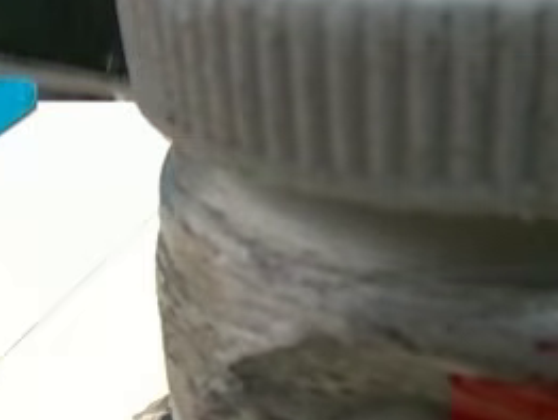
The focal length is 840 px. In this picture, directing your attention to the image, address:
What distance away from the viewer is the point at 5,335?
41.6cm

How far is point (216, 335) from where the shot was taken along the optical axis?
0.06m

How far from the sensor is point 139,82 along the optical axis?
6.2cm

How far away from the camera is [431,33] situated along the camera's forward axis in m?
0.05

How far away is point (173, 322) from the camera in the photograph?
5.9 centimetres

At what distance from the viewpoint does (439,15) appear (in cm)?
4.7
